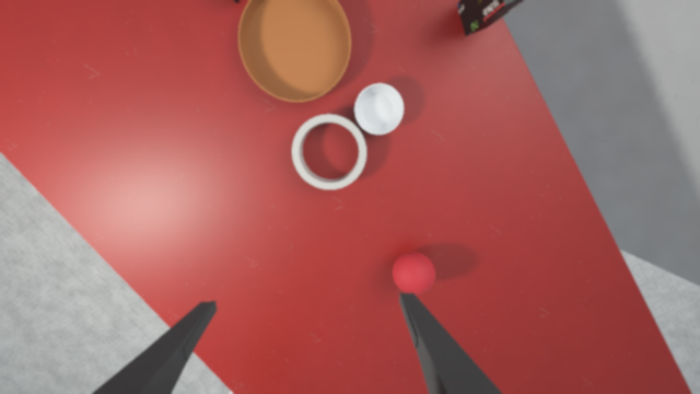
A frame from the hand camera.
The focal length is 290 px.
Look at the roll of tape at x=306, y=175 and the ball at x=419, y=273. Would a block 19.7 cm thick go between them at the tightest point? no
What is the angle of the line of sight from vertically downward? 14 deg
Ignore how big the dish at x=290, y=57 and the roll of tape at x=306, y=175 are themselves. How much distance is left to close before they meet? 2.0 cm
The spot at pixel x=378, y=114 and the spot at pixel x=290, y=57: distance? 13.0 cm
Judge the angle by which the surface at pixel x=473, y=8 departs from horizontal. 90 deg
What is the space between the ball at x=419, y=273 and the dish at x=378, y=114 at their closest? 16.3 cm
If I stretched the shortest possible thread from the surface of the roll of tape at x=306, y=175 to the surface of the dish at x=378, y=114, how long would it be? 0.5 cm
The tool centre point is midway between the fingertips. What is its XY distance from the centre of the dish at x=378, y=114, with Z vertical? 9.8 cm
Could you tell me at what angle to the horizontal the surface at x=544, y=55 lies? 90 deg
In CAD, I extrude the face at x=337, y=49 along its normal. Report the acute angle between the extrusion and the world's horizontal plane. 90 deg
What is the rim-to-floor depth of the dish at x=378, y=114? 1.9 cm
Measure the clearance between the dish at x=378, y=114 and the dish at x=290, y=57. 3.0 cm
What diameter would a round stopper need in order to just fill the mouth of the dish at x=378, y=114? 5.6 cm
